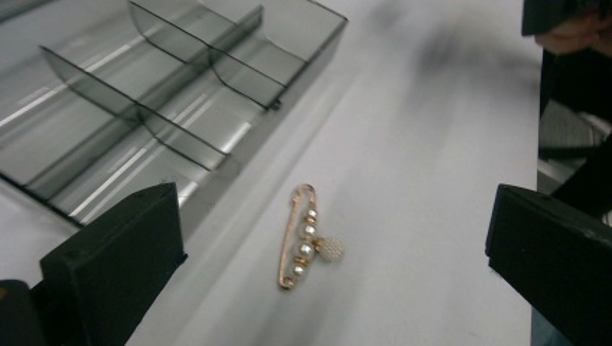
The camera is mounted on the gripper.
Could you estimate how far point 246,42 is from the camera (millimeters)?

Approx. 231 mm

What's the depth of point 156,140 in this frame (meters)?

Approx. 0.172 m

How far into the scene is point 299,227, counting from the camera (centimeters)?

Approx. 16.3 cm

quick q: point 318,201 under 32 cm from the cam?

Yes

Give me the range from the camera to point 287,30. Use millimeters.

Approx. 249 mm

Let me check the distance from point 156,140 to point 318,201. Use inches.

Approx. 3.8 in

